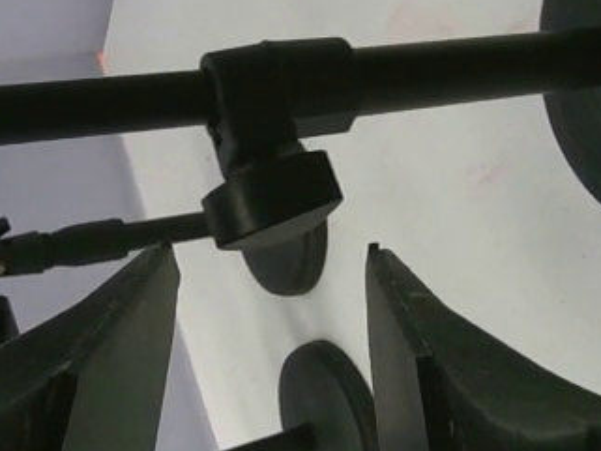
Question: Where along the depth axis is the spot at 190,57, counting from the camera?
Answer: 23.3in

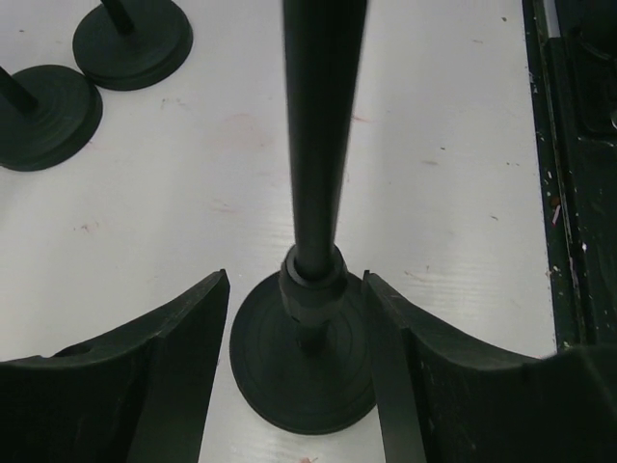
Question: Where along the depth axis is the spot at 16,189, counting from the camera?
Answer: 12.8in

